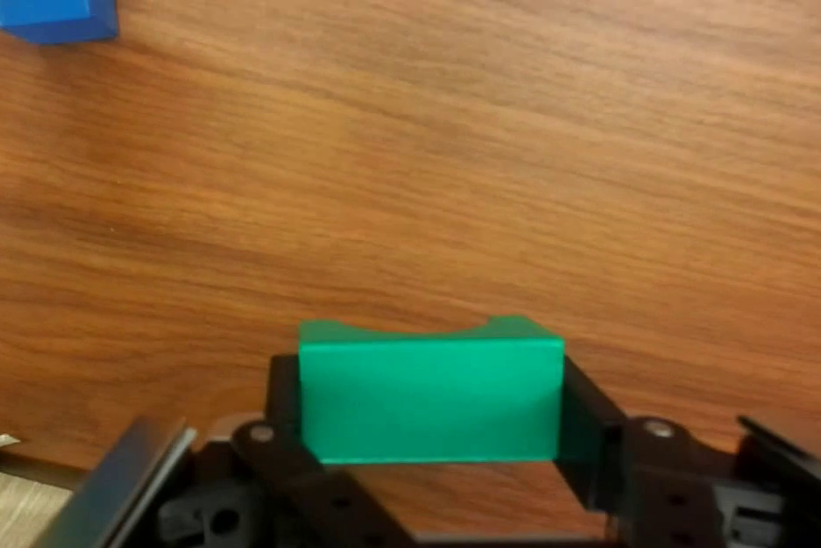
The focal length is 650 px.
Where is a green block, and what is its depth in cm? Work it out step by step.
Position in the image: (431, 398)
Opposite edges: (431, 335), (433, 462)
Apparent size = √((433 - 431)² + (462 - 335)²) = 127 px
Real size ≈ 3.0 cm
Depth = focal length · real size / apparent size = 650 · 3.0 / 127 = 15.4 cm
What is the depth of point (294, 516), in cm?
9.5
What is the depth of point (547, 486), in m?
0.251
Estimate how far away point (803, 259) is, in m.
0.232
